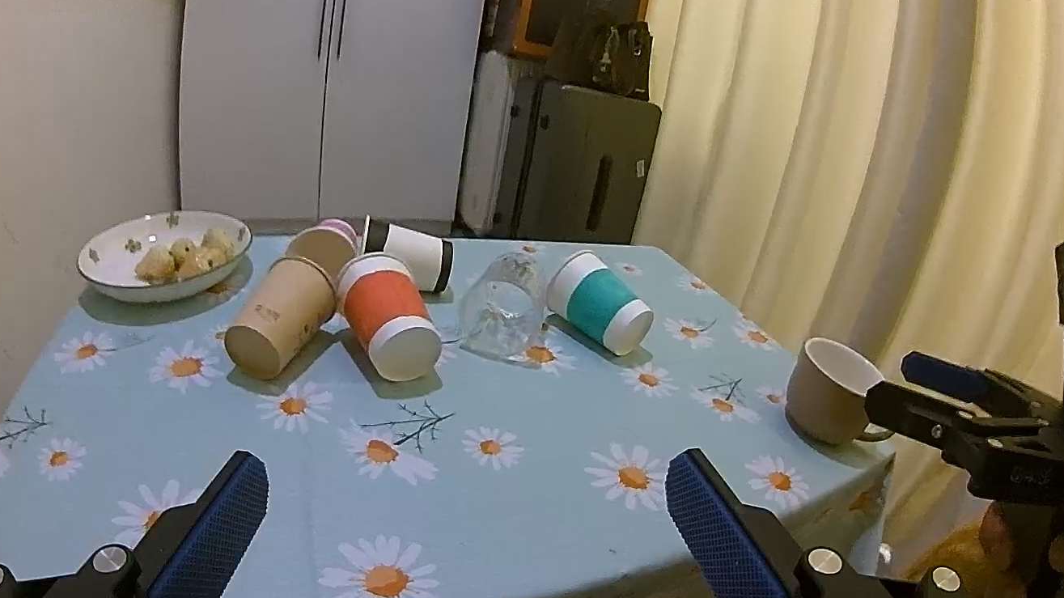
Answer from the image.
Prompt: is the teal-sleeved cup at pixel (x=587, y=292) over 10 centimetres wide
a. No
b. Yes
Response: a

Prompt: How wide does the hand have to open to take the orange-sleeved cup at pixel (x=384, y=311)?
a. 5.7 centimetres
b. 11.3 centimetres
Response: a

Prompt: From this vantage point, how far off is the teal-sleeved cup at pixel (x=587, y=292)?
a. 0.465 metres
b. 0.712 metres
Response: a

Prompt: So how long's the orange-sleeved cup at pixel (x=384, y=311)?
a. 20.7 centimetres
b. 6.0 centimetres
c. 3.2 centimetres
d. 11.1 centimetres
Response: d

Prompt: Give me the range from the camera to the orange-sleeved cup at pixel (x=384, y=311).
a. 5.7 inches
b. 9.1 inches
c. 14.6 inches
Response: c

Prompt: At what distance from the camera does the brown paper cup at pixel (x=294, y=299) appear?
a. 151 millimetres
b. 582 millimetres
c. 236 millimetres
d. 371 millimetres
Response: d

